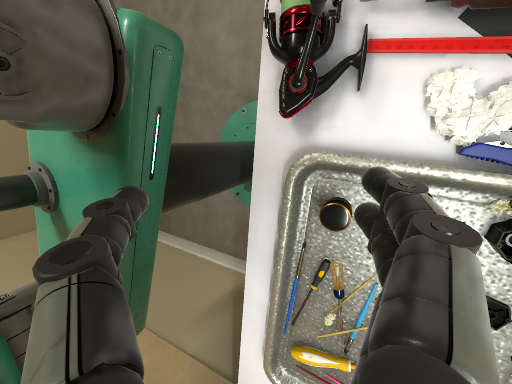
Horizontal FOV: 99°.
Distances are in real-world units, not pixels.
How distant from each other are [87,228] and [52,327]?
44mm

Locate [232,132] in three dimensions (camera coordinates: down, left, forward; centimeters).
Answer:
(-30.5, 12.1, 111.7)

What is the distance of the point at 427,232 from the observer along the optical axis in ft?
0.214

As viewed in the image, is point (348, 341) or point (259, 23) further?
point (259, 23)

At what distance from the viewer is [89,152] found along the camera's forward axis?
0.975 ft

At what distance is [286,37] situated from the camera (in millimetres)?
225

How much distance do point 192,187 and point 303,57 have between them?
1.284ft

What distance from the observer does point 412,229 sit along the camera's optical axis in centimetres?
6.9

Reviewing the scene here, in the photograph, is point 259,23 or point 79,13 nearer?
point 79,13

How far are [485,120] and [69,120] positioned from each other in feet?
1.328

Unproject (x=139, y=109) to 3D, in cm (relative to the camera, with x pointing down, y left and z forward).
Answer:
(-9.8, 13.8, 25.8)

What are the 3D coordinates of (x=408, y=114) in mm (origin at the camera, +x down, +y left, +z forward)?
(-81, -160, 228)

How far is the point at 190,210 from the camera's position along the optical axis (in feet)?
4.697

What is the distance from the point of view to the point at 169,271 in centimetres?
119.9

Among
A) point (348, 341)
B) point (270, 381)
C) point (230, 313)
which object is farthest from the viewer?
point (230, 313)

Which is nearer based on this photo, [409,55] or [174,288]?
[409,55]

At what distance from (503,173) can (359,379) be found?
257 millimetres

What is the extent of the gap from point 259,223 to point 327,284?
0.129 metres

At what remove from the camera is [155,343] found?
79.3cm

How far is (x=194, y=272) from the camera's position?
1206mm

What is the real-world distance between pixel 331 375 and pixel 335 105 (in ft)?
1.299

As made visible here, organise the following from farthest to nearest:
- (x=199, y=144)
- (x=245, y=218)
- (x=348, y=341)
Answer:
(x=245, y=218) → (x=199, y=144) → (x=348, y=341)

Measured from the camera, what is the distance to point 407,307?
0.045 metres
